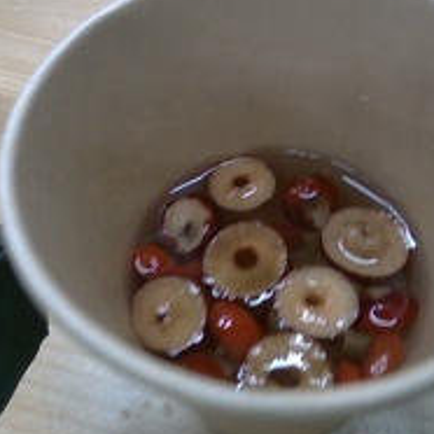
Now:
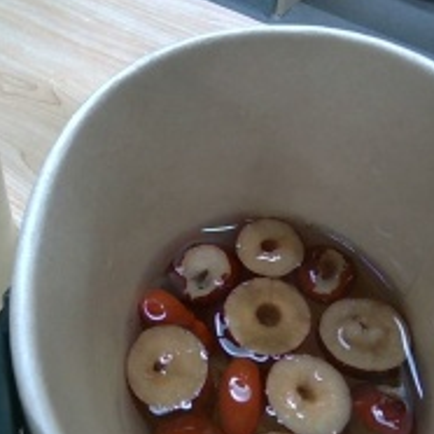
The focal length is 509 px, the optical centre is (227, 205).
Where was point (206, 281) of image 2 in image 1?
moved
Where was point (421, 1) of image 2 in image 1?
out of view
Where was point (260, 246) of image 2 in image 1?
moved
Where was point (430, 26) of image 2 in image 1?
out of view
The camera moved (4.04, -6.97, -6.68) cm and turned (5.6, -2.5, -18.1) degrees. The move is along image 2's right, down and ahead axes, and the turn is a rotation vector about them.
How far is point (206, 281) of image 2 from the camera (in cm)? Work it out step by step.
In image 1: it moved, so can't triangulate
Estimated depth ≈ 12.6 cm
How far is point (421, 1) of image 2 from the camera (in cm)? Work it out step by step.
In image 1: out of view, so can't triangulate
Estimated depth ≈ 178.2 cm
